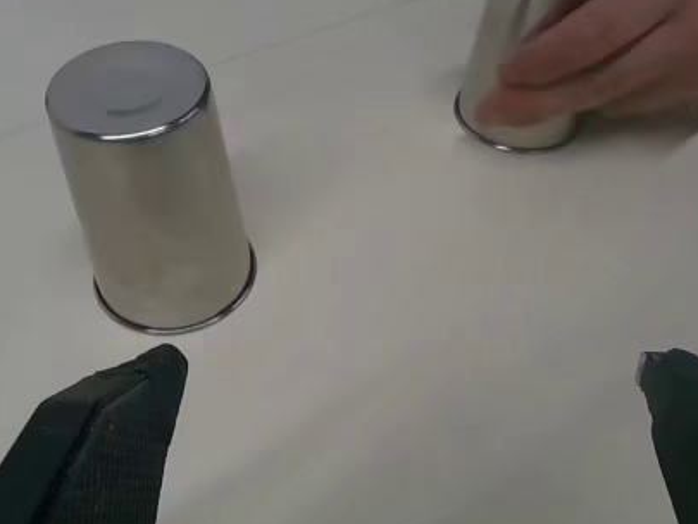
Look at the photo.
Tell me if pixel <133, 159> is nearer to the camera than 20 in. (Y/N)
Y
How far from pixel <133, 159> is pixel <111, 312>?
2.8 in
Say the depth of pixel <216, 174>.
8.4 in
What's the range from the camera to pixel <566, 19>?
10.3 in
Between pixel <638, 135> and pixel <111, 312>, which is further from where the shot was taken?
pixel <638, 135>
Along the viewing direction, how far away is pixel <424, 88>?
12.8 in
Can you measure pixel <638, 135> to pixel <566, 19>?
2.9 in
